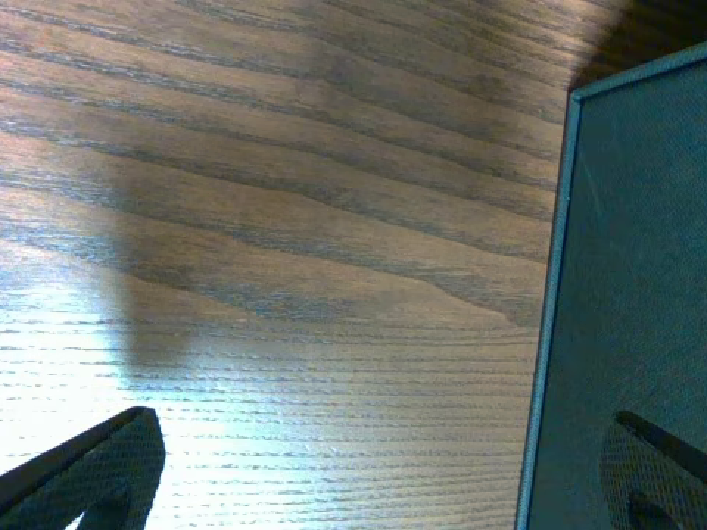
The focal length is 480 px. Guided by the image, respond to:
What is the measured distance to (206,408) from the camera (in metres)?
0.14

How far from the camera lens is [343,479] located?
0.15m

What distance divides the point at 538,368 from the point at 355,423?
0.219 ft

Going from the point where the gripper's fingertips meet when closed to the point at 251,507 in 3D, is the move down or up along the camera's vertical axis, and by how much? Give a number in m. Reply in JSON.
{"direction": "down", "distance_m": 0.040}

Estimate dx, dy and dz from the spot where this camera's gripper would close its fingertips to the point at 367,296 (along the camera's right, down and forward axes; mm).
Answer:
(0, -24, 52)

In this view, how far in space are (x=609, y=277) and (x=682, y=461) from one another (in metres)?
0.08

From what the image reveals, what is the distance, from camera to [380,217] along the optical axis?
14.5cm

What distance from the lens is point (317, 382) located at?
14.6cm

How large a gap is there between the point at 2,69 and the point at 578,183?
6.41 inches

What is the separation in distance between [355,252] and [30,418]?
97mm

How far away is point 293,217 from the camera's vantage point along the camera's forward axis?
139 mm

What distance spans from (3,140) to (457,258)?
0.414ft

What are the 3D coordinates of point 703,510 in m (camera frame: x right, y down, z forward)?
(0.049, 0.034, 0.063)

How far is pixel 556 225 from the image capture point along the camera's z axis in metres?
0.16

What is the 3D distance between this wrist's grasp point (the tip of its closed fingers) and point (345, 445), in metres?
0.06

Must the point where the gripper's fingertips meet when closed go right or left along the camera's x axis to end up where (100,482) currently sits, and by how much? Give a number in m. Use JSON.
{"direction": "left", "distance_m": 0.045}

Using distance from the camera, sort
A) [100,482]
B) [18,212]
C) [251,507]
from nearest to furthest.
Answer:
[100,482]
[18,212]
[251,507]

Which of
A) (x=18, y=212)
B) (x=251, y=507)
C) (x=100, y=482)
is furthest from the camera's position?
(x=251, y=507)

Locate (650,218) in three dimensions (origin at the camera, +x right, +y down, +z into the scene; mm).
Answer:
(80, -13, 125)

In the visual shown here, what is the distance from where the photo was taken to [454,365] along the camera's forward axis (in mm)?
157

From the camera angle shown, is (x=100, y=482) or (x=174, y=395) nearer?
(x=100, y=482)

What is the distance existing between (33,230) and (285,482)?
0.10m

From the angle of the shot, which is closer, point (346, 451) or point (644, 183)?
point (644, 183)

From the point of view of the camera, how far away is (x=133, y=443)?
0.09m

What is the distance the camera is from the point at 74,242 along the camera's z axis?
12.6cm

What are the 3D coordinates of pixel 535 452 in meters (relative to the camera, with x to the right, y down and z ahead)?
(0.065, 0.067, 0.165)

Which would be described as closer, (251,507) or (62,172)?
(62,172)
